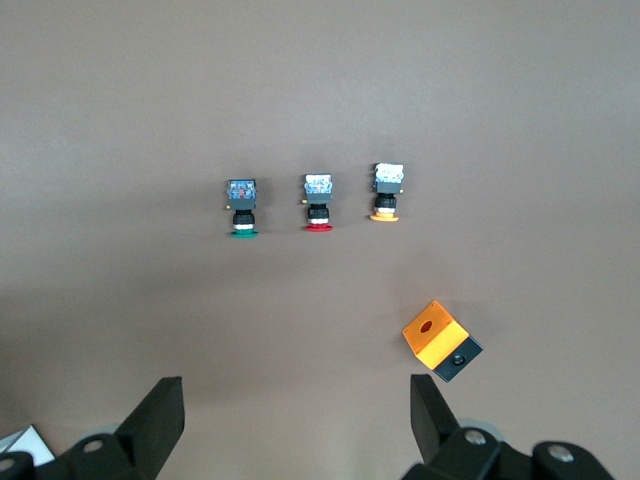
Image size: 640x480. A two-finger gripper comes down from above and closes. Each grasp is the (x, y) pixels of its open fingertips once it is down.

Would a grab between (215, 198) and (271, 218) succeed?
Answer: Yes

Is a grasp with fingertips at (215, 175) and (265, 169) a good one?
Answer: No

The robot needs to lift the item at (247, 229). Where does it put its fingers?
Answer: [[223, 207], [264, 207]]

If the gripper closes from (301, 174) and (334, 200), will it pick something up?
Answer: Yes

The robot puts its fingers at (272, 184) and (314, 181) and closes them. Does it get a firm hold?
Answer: No

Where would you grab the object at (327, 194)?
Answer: [[295, 202], [337, 201]]

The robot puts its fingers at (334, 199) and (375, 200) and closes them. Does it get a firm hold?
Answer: No

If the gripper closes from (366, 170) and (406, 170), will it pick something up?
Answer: Yes

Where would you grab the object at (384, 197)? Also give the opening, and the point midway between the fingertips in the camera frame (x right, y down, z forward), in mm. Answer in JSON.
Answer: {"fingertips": [[365, 190], [406, 192]], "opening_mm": 57, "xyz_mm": [88, -69, 534]}

